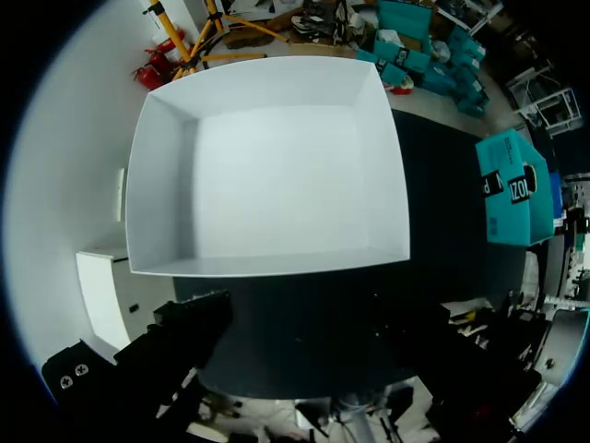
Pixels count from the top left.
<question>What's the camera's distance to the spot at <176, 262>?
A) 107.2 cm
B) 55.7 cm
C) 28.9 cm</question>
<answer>C</answer>
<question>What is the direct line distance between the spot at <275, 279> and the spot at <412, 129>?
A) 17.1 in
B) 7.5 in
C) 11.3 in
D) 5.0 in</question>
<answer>A</answer>
